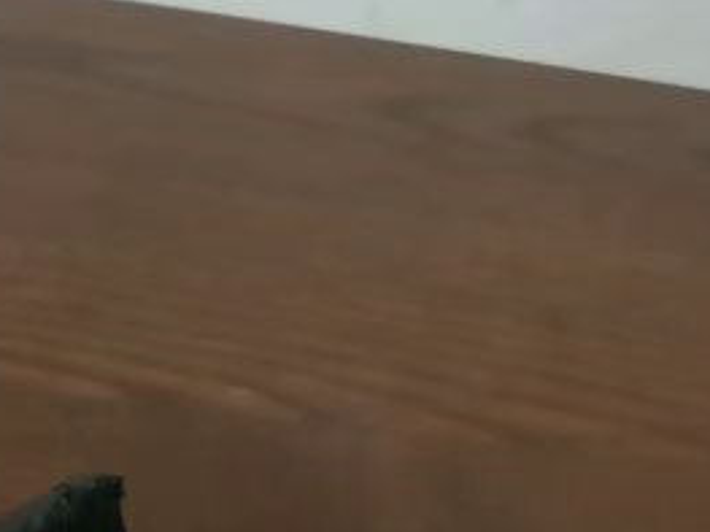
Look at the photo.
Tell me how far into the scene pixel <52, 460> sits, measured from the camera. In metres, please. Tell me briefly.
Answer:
The camera sees pixel <52, 460> at a depth of 0.313 m.
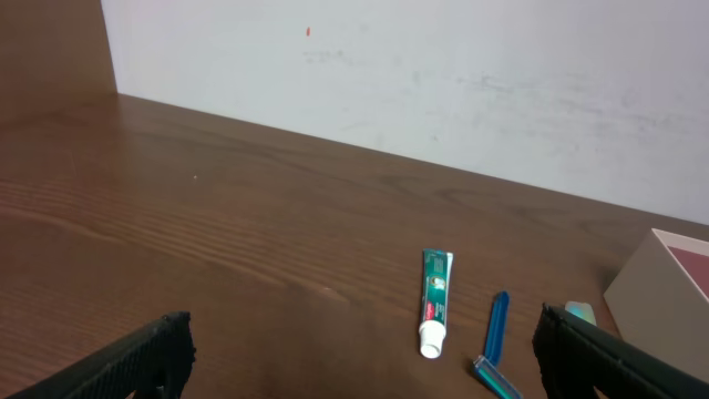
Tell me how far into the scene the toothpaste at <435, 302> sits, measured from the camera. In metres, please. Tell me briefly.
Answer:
The camera sees the toothpaste at <435, 302> at a depth of 0.313 m.
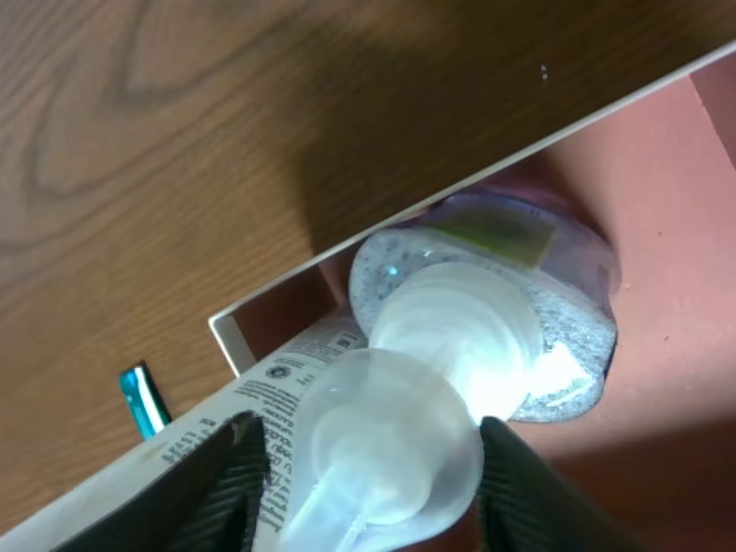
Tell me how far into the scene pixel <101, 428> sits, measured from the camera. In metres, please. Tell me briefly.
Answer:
The camera sees pixel <101, 428> at a depth of 0.391 m.
